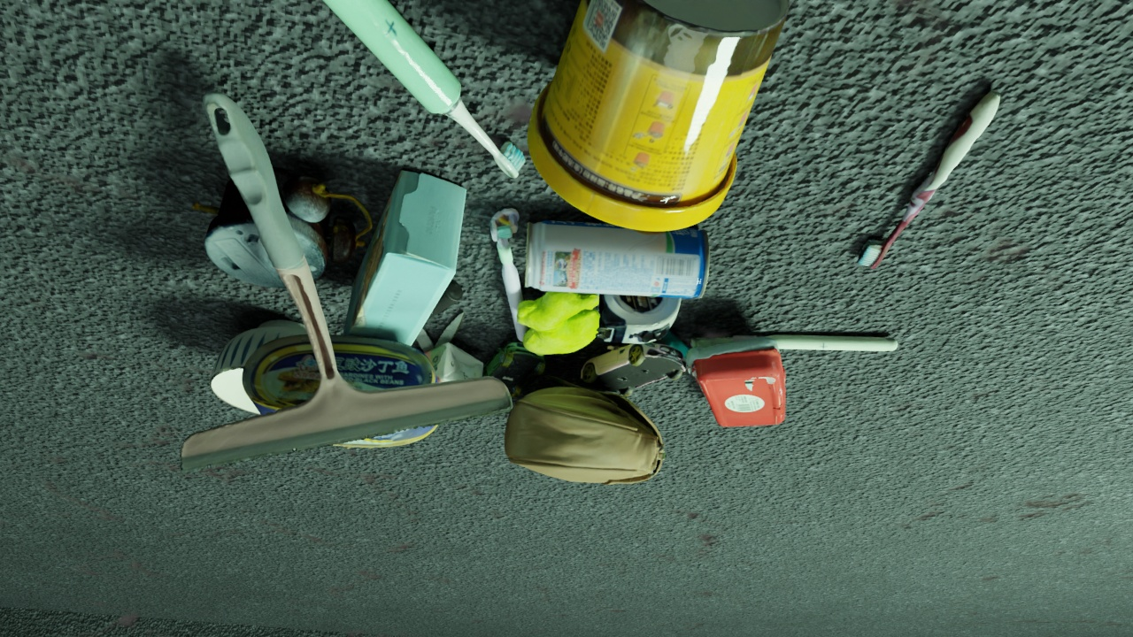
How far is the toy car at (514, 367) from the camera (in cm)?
79.1
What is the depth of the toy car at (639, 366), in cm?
77.3
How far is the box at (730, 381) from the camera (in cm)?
78.3
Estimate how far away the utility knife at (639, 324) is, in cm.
74.2
